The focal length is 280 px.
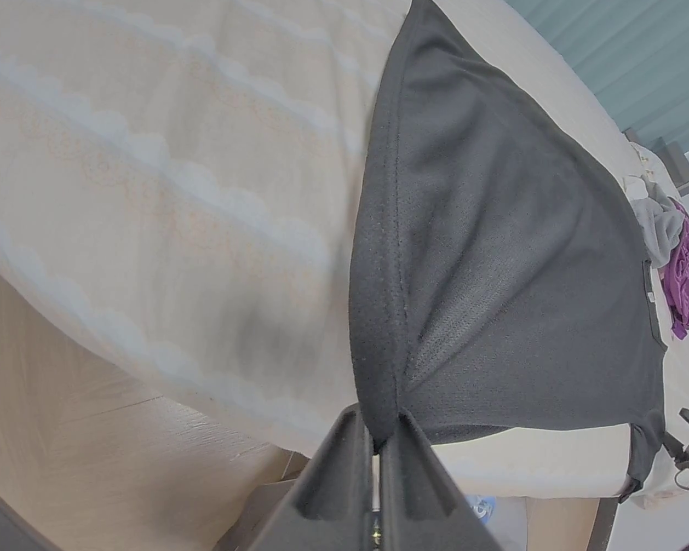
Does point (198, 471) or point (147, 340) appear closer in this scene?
point (147, 340)

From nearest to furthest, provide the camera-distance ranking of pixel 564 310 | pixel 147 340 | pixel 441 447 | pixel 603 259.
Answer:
pixel 147 340 → pixel 441 447 → pixel 564 310 → pixel 603 259

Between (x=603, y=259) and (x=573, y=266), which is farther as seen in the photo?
(x=603, y=259)

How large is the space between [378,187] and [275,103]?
0.080 m

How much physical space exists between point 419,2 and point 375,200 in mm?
317

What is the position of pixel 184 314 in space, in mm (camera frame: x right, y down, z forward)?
(-64, 16, 108)

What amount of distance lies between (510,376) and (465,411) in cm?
4.3

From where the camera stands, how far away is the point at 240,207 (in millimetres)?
125

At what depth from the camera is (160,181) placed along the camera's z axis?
0.112 metres

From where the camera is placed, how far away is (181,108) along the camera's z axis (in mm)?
123

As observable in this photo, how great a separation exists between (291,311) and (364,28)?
26.1 cm

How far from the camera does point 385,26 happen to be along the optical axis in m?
0.225

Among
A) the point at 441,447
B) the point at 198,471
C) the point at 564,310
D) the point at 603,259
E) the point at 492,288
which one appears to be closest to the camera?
the point at 441,447

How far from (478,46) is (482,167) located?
301 mm

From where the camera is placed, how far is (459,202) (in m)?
0.175

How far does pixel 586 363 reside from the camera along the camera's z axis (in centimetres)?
18.6

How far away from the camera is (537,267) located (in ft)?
0.624

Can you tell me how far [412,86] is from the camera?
193 mm

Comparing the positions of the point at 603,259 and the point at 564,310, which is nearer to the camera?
the point at 564,310

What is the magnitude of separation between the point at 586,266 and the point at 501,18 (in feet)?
2.454

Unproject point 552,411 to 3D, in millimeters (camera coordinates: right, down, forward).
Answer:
(146, 101, 161)

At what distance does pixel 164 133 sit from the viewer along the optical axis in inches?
4.60

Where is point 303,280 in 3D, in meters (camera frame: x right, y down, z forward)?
(-0.019, 0.002, 0.129)
